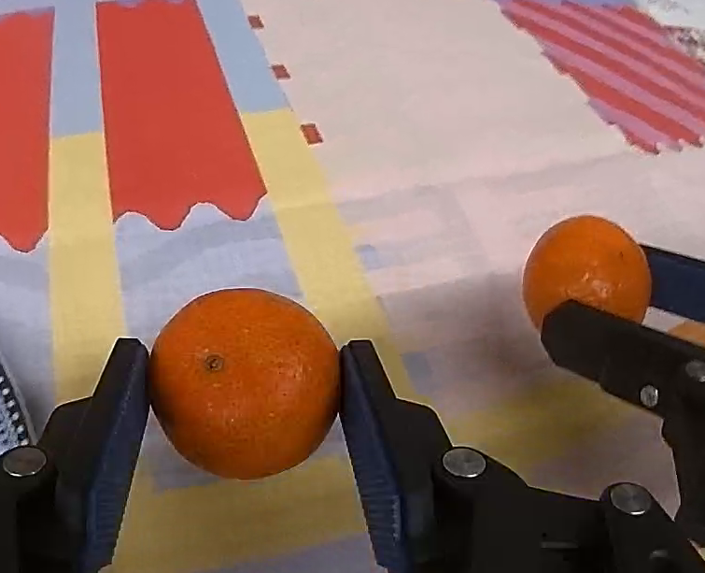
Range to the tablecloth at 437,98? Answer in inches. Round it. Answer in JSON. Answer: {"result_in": 11}
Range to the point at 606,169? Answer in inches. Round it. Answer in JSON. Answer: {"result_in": 11}
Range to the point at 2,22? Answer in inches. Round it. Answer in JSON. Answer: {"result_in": 10}
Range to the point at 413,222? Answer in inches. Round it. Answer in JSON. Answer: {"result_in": 9}
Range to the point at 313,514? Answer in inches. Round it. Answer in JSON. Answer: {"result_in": 6}
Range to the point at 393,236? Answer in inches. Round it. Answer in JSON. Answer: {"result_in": 9}
